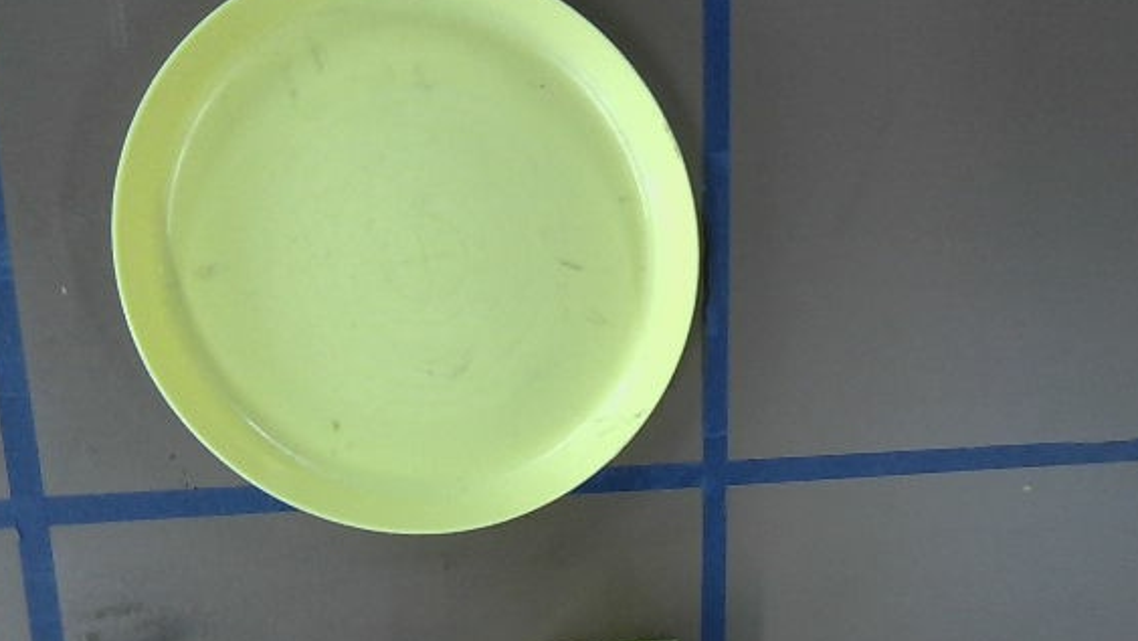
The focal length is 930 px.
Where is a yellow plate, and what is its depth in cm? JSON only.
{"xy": [405, 235], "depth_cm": 31.5}
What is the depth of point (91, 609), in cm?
31.9
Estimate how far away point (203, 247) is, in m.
0.302
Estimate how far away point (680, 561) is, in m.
0.363
